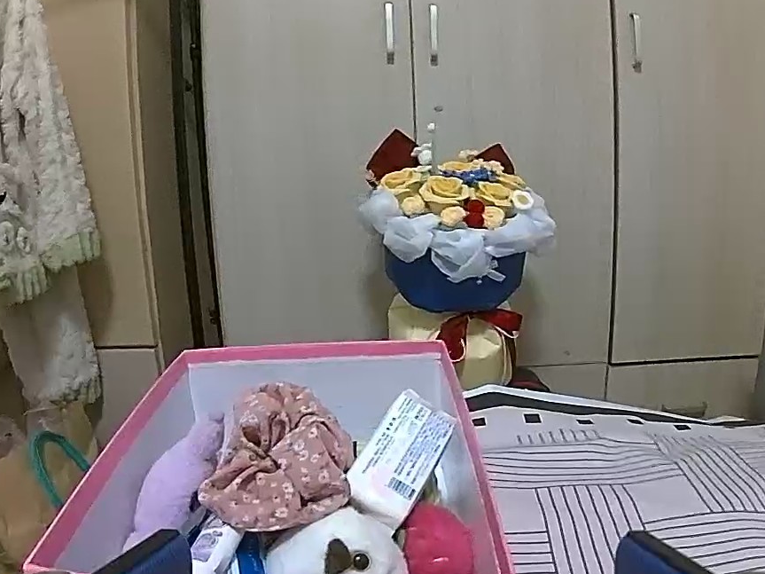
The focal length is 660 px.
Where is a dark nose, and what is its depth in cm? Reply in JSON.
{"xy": [335, 553], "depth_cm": 32.1}
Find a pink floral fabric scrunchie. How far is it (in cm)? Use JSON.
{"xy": [276, 467], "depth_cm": 35.8}
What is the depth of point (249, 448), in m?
0.36
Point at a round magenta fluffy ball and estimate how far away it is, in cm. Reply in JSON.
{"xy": [442, 540], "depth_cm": 35.9}
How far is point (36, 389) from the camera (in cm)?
117.5
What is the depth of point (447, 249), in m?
0.84
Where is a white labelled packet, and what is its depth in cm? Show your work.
Position in the image: (403, 451)
Edges: (368, 440), (429, 479)
Size in the image = sqrt((429 - 368)^2 + (479 - 440)^2) = 72 px
Actual size ≈ 4.3 cm
Depth = focal length * actual size / size in the image = 660 * 4.3 / 72 = 39.4 cm
